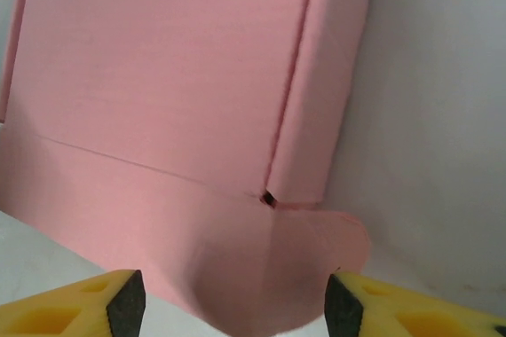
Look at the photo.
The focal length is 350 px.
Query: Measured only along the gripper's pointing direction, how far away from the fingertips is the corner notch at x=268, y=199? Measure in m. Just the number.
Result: 0.006
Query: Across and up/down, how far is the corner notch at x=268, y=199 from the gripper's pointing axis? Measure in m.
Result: right 0.008, up 0.024
